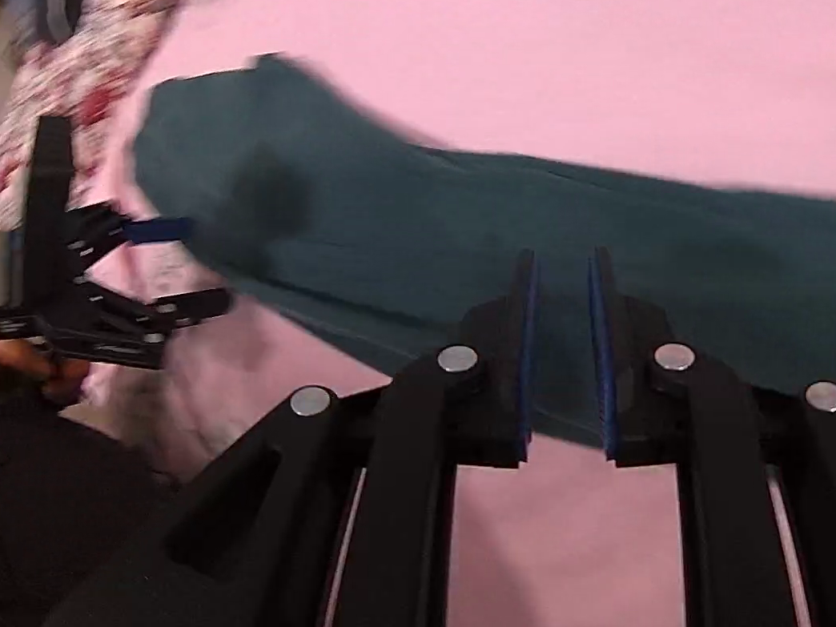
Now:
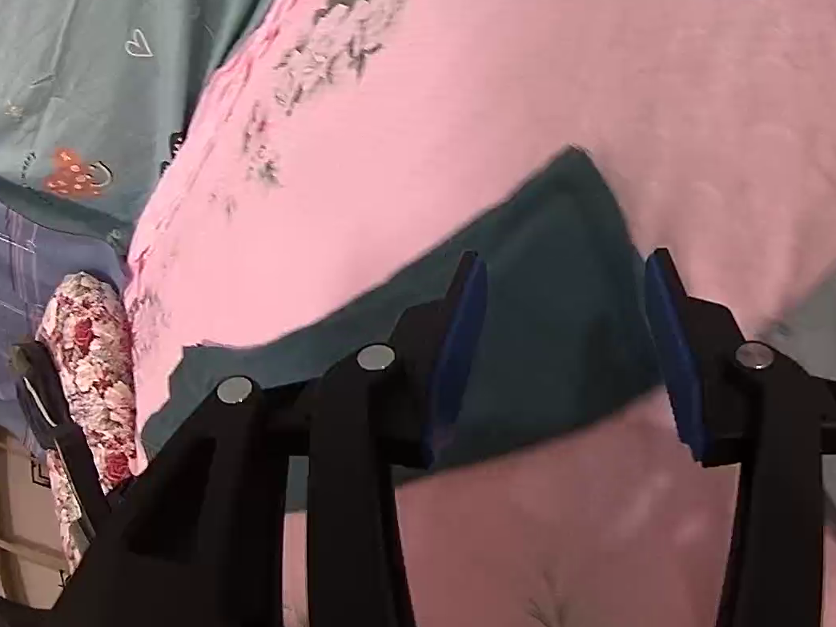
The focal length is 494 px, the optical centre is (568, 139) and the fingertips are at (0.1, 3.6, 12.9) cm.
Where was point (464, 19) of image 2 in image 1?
out of view
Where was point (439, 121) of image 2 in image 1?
[832, 43]
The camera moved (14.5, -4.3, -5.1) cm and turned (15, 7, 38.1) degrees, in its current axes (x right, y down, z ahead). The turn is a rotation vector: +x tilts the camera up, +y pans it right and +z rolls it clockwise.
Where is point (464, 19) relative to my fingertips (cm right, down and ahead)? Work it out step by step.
In image 1: out of view, so can't triangulate
Estimated depth: about 33.5 cm
Right of the camera: about -7.3 cm
Down from the camera: about -8.4 cm
Offset = (right, down, depth) - fingertips = (-7.3, -8.4, 33.5) - (0.1, 3.6, 12.9) = (-7.4, -12.0, 20.6) cm
Between the fingers? no
